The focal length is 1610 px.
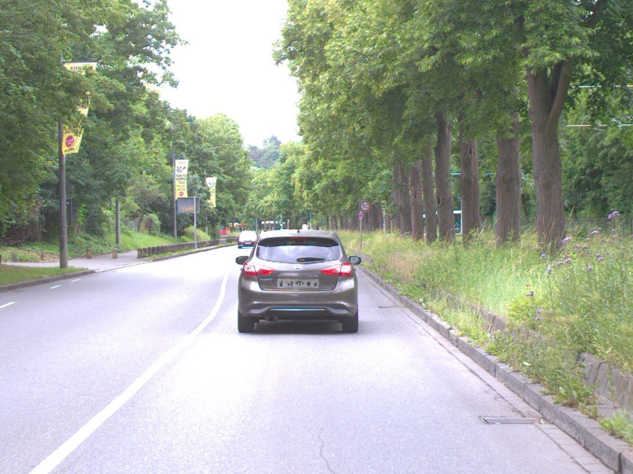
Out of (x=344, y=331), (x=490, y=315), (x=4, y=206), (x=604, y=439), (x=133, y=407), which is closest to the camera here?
(x=604, y=439)

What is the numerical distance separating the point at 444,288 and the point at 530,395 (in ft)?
52.6

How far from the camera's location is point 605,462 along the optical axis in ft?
34.6

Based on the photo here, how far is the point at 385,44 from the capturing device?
34.3 m

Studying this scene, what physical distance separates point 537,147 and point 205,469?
74.8 feet

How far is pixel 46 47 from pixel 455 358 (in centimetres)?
2830

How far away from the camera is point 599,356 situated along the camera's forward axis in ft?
46.3

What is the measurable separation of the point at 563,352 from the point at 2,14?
31100 mm

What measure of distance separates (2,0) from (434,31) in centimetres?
2025

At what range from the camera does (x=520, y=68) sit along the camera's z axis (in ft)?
106

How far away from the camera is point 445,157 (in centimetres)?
5880

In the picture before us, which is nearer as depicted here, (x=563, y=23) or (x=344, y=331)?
(x=344, y=331)

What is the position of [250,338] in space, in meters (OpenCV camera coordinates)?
(-0.94, 1.44, 22.86)

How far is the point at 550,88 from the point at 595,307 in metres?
15.5

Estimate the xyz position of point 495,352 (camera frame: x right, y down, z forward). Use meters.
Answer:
(2.07, 1.33, 18.63)

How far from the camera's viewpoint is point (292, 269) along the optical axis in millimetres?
22462

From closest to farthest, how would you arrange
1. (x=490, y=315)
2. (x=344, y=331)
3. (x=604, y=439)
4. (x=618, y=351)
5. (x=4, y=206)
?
(x=604, y=439) → (x=618, y=351) → (x=490, y=315) → (x=344, y=331) → (x=4, y=206)

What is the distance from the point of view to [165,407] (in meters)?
13.9

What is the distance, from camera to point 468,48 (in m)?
33.7

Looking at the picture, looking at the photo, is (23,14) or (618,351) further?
(23,14)

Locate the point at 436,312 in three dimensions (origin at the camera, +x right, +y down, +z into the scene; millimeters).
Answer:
(2064, 1299, 27654)

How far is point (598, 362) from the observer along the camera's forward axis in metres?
13.7

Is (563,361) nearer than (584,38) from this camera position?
Yes
